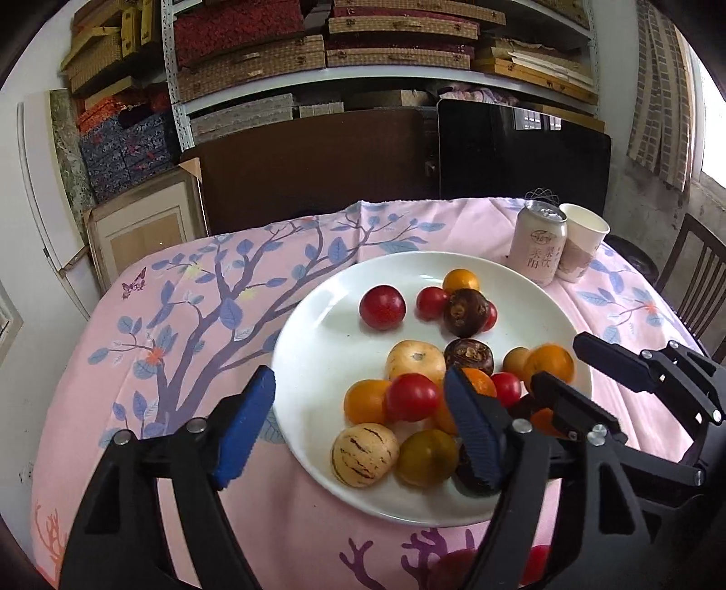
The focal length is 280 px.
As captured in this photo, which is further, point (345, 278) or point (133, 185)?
point (133, 185)

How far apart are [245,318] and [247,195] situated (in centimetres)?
78.7

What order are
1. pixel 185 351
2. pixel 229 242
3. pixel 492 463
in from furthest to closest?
pixel 229 242
pixel 185 351
pixel 492 463

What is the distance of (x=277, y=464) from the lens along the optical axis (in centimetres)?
16.6

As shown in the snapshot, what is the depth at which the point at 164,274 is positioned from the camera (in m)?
0.358

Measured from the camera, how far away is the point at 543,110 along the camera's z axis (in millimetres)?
756

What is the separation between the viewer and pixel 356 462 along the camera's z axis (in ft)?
0.415

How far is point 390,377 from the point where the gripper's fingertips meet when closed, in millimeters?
61

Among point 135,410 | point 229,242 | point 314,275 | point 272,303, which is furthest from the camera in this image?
point 229,242

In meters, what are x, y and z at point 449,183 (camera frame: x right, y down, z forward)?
(0.323, -0.411, 0.898)

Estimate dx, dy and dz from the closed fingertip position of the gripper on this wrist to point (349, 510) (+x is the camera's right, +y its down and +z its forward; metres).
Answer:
(-0.006, 0.099, 0.009)

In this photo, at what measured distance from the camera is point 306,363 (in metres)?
0.217

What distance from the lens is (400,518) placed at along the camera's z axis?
0.358ft

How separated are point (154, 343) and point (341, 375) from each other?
229 millimetres

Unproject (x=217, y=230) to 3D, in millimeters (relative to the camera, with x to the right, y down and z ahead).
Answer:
(-539, -260, 945)

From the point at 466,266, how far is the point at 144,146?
1.251 m

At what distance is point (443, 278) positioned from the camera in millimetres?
284

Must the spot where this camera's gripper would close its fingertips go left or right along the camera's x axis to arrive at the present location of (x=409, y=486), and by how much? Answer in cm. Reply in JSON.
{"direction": "right", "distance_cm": 3.2}

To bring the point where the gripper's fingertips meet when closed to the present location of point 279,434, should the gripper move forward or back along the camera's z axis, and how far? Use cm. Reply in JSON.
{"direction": "forward", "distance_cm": 5.5}

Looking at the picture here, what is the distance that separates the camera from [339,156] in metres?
0.881

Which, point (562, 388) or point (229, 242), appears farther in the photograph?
point (229, 242)

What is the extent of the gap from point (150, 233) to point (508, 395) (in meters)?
1.172

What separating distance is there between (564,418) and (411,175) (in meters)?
0.998

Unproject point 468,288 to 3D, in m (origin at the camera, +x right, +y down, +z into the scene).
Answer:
(0.090, -0.008, 0.219)

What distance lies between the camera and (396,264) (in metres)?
0.288

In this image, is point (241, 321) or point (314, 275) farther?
point (314, 275)

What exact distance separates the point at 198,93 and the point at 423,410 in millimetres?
1102
